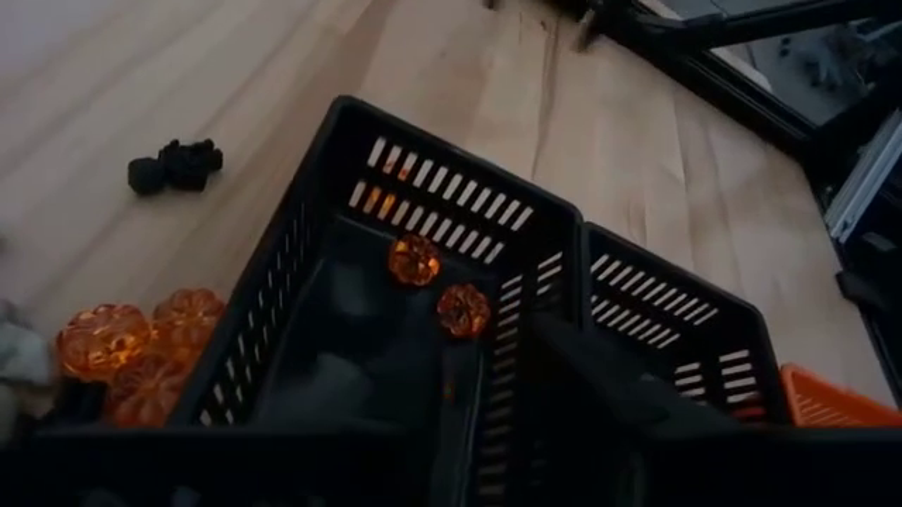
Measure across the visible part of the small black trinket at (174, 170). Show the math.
True size ≈ 1.9 cm
Opposite edges: (172, 141), (176, 189)
Apparent size = √((176 − 172)² + (189 − 141)²) = 48 px
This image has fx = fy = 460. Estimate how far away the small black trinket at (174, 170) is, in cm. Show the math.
Depth = focal length × true size / apparent size = 460 × 1.9 / 48 = 18.2 cm
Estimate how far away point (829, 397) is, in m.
0.216
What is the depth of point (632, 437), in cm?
6.2
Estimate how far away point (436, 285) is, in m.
0.212
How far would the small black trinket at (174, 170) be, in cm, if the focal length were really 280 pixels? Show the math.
Depth = focal length × true size / apparent size = 280 × 1.9 / 48 = 11.1 cm
